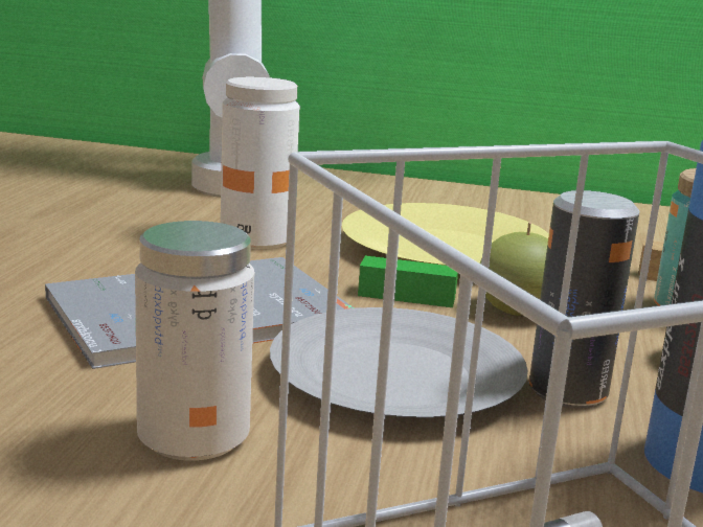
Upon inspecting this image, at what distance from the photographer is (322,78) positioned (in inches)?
47.31

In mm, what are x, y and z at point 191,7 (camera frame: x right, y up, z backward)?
(-206, 330, -1210)

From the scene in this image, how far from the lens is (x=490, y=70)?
1.154 m

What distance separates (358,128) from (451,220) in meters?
0.287

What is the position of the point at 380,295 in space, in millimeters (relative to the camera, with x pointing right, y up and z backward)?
(24, -26, -770)

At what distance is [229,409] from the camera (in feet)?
1.673

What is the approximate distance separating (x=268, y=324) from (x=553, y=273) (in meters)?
0.211

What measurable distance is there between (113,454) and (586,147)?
0.301 meters

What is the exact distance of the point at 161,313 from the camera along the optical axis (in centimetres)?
48.4

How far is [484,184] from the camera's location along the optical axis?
3.933 ft

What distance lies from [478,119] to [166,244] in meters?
0.757

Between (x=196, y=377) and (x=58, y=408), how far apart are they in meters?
0.120

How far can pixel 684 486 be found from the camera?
0.265 m

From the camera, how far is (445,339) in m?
0.675

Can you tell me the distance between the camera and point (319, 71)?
1.200 m

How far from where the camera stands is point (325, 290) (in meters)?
0.749

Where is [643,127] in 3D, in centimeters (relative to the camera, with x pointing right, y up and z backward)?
(35.7, 16.7, -113.6)

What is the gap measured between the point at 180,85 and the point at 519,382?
79.2 centimetres
